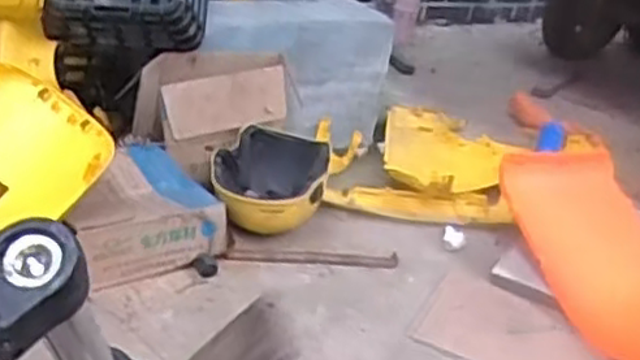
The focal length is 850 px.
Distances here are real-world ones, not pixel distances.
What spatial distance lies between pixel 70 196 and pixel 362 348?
56.7cm

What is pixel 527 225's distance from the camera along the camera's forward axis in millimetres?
1789

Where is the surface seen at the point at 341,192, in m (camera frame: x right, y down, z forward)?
(0.047, 0.029, 1.893)

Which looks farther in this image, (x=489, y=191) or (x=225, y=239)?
(x=489, y=191)

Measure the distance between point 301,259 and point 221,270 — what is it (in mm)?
177

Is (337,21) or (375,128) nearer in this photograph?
(337,21)

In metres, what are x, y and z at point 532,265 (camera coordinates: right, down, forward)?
(0.434, 0.175, 1.756)

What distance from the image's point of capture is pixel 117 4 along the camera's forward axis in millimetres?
1616

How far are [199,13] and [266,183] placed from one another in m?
0.373

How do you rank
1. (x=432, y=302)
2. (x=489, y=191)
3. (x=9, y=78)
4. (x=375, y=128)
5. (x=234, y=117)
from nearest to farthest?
1. (x=9, y=78)
2. (x=432, y=302)
3. (x=234, y=117)
4. (x=489, y=191)
5. (x=375, y=128)

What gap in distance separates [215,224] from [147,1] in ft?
1.494

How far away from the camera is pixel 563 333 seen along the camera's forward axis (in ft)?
5.190

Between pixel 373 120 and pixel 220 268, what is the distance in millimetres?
1014

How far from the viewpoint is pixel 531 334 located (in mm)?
1563

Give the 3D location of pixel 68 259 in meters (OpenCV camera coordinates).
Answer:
(-0.102, 0.032, 0.339)

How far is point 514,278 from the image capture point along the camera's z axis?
173.3 cm

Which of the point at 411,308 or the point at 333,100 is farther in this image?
the point at 333,100

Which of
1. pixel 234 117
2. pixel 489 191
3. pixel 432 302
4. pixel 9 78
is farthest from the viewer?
pixel 489 191

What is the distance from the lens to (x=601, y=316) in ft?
5.379

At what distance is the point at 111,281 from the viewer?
1390 millimetres

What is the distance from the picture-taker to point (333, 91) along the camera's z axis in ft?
7.076

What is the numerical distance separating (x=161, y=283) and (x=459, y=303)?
1.861 feet

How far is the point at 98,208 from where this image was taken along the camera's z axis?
1471mm
